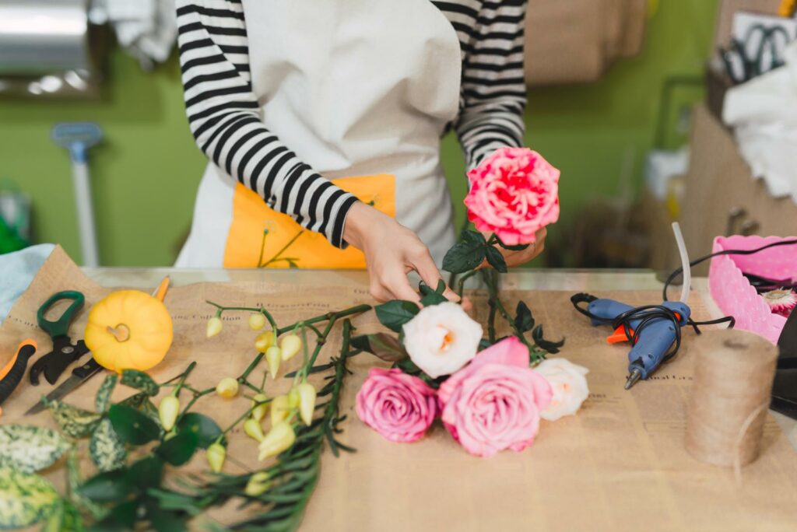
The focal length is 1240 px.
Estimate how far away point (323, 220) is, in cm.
140.5
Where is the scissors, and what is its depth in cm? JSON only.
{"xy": [58, 337], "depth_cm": 127.6}
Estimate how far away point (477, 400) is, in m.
1.098
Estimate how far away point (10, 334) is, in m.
1.257
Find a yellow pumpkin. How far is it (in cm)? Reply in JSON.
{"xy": [128, 330], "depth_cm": 120.8}
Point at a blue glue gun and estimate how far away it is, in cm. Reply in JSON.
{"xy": [639, 330], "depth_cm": 127.0}
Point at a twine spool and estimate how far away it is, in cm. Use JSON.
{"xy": [729, 397], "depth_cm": 108.5}
